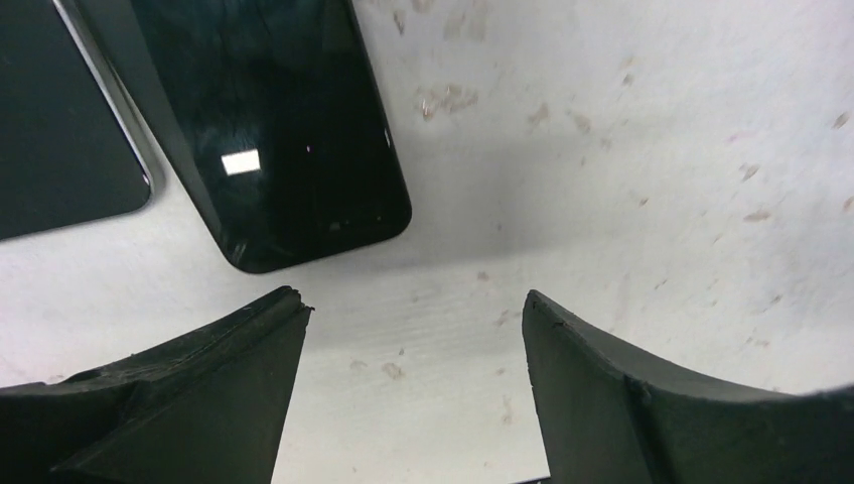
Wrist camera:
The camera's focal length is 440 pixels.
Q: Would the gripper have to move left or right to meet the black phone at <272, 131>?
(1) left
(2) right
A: 1
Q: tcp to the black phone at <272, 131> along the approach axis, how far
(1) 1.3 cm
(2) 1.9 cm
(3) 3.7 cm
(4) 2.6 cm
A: 3
